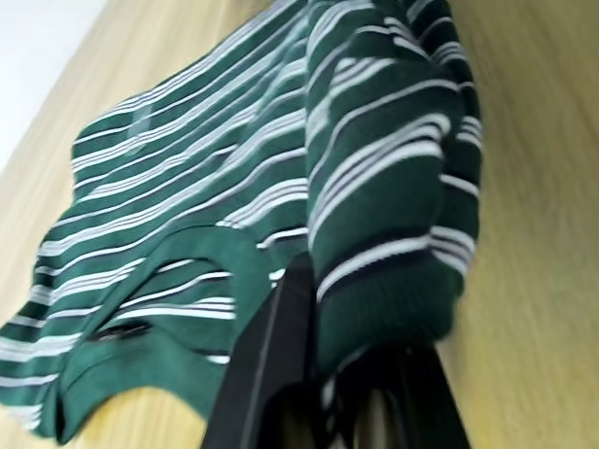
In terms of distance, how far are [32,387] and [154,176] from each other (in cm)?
15.5

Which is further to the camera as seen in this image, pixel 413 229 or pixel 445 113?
pixel 445 113

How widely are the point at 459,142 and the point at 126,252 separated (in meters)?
0.204

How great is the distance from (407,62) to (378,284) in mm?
81

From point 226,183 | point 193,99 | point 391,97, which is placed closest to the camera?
point 391,97

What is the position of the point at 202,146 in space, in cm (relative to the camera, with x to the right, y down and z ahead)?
(-6.9, -5.6, 21.7)

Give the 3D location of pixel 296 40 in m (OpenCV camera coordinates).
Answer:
(-0.002, -0.123, 0.207)

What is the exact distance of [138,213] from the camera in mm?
218

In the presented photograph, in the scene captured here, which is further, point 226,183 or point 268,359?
point 226,183

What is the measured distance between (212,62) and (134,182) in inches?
4.51

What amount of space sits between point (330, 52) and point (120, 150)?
0.755ft

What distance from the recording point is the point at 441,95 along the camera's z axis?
100 millimetres

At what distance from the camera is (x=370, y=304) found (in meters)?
0.063

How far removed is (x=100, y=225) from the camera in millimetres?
234

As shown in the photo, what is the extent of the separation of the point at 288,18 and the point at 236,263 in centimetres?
18.3

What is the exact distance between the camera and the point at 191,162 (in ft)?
0.705

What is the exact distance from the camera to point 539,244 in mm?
97

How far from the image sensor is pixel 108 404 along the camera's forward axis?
0.495ft

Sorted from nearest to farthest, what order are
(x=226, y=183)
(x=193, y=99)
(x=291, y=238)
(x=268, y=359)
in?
(x=268, y=359)
(x=291, y=238)
(x=226, y=183)
(x=193, y=99)

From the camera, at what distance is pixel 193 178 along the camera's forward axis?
0.204 metres

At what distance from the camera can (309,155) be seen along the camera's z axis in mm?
106

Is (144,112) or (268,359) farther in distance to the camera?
(144,112)

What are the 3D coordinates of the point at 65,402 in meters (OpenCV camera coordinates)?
(-0.128, 0.098, 0.158)
